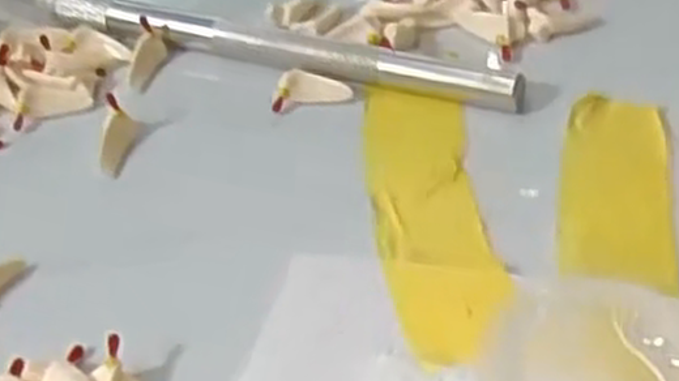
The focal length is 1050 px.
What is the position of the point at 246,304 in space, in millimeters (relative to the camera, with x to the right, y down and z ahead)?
(-16, 20, 183)

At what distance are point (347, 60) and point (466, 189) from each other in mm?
43

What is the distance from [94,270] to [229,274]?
0.082 feet

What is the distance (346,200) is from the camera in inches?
7.81

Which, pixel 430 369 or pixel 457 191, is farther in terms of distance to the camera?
pixel 457 191

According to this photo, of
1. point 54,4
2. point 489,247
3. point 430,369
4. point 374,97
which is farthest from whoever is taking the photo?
point 54,4

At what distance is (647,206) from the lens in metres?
0.185

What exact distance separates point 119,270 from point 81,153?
3.7 centimetres

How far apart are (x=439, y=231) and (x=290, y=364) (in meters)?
0.038

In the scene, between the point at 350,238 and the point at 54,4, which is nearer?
the point at 350,238

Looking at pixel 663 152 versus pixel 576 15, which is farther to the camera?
pixel 576 15

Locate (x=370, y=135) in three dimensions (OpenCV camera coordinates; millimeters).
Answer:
(6, -11, 211)

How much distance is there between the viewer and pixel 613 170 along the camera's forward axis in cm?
19.3

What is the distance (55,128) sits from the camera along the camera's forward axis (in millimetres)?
225

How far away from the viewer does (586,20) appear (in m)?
0.228

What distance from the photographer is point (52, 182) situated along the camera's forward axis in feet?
0.700

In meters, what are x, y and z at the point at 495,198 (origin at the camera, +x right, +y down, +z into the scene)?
(0.029, 0.002, 0.193)

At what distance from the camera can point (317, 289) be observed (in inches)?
7.15

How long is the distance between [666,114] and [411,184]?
5.2 centimetres

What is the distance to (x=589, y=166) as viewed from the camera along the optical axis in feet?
0.638

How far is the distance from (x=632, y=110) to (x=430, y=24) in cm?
5.2

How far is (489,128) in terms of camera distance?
0.208 metres

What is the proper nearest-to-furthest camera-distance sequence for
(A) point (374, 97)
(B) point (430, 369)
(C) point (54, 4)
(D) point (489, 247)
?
1. (B) point (430, 369)
2. (D) point (489, 247)
3. (A) point (374, 97)
4. (C) point (54, 4)
